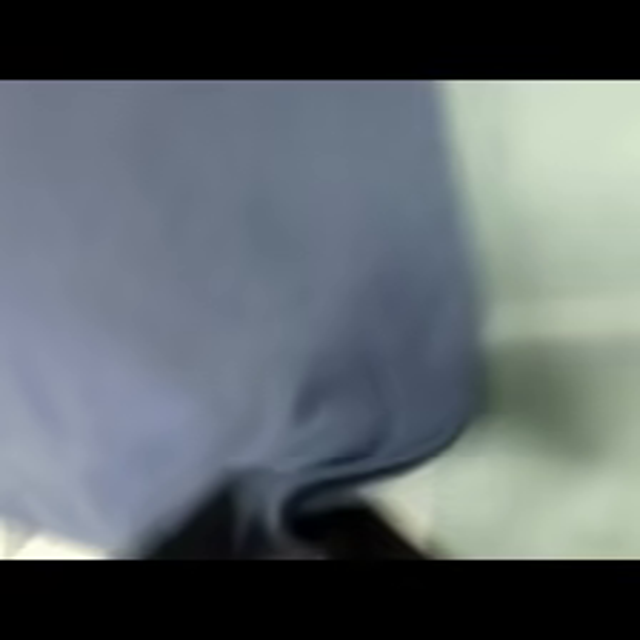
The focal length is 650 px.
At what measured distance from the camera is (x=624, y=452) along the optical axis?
5.73 inches

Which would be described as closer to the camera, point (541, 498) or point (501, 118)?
point (501, 118)

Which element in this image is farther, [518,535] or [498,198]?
[518,535]

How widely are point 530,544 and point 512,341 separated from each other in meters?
0.064

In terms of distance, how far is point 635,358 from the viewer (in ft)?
0.430

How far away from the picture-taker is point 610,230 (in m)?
0.118

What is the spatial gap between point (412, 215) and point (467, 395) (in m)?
0.048

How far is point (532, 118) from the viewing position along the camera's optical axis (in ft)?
0.371

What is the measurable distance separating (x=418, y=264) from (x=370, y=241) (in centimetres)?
1.2

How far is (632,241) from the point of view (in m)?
0.117

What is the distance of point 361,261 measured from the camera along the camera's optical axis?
152 mm

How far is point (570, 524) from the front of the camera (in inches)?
6.51

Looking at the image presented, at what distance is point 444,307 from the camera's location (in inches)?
5.91

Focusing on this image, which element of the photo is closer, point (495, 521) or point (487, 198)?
point (487, 198)

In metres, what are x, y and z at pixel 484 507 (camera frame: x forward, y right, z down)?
(0.177, 0.056, 0.041)

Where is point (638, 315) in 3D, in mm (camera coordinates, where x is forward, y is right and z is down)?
(125, 69, -8)

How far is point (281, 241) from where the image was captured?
0.517 ft

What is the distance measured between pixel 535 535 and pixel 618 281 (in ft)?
0.263

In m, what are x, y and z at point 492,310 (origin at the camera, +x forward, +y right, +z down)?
(0.144, 0.047, -0.010)
